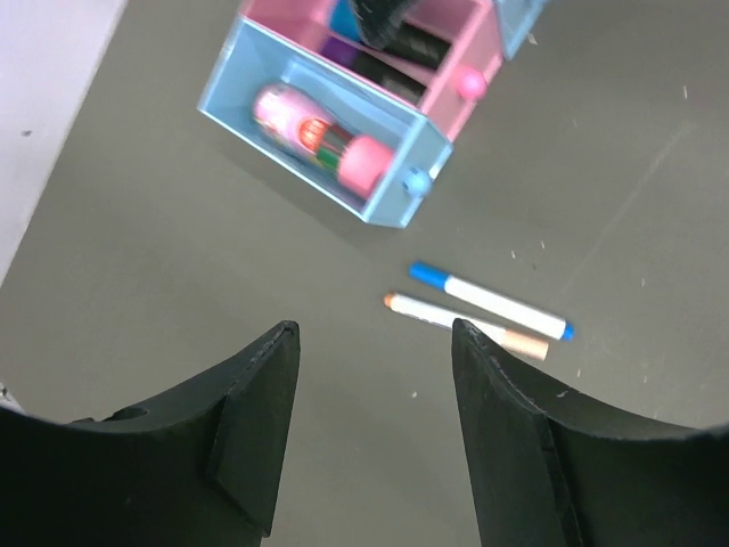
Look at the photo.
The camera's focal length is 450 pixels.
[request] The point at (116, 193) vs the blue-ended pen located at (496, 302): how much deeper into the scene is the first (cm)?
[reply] 14.7
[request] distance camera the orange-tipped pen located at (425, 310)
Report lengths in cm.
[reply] 34.0
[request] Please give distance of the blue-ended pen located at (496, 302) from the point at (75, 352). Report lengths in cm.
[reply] 45.6
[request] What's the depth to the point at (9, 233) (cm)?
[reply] 51.5
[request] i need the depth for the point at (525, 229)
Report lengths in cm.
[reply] 32.0
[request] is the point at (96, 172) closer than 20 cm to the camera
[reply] No.
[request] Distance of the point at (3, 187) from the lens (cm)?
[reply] 48.2
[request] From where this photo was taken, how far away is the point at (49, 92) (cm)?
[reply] 46.4
